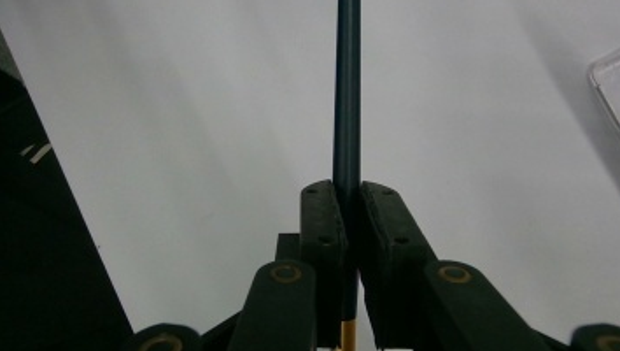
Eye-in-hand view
So how far away from us is the thin dark stick at pixel (x=347, y=85) in this picture? Use meters. Round it. Return JSON.
Answer: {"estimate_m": 0.09}
Can you measure point (x=221, y=146) to point (x=242, y=271)? Use meters. Round it. Return JSON.
Answer: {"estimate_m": 0.08}
At what distance from the camera does point (x=242, y=271) appear? Use meters. Round it. Return JSON.
Answer: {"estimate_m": 0.22}
What distance separates point (x=612, y=148) from the camera? Use meters. Round it. Return JSON.
Answer: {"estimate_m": 0.21}
How far off is point (x=221, y=146) from whoever took this picture? Use meters. Round it. Return JSON.
Answer: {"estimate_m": 0.23}
